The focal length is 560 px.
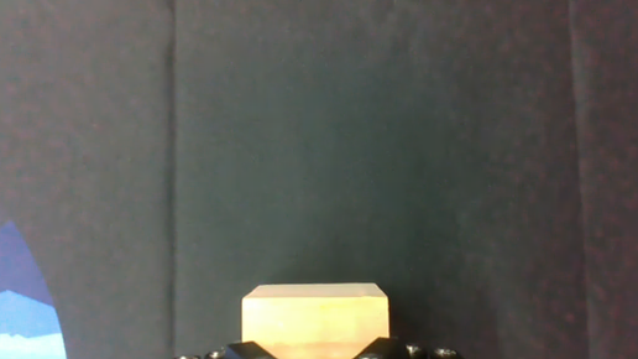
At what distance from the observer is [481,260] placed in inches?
11.50

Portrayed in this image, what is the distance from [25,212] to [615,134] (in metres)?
0.315

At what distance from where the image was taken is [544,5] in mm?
306

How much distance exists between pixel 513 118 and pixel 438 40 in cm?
5.8

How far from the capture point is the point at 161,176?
11.72 inches

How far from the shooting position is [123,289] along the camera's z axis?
0.958 ft

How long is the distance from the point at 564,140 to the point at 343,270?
13.7cm

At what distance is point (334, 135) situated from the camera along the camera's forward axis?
11.78 inches

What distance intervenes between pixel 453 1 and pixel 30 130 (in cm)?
23.7

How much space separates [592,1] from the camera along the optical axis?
12.07 inches

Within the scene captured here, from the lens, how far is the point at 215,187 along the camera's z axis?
0.297m

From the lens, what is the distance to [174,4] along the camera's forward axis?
0.307 meters

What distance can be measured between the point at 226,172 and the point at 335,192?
2.32 inches

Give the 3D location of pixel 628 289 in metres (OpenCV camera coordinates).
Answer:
(0.162, 0.057, 0.290)

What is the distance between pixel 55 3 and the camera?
307mm

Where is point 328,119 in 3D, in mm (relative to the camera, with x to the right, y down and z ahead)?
(5, -32, 300)

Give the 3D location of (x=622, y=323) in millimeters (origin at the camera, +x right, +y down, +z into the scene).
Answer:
(158, 75, 288)

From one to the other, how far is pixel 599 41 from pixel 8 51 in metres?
0.318
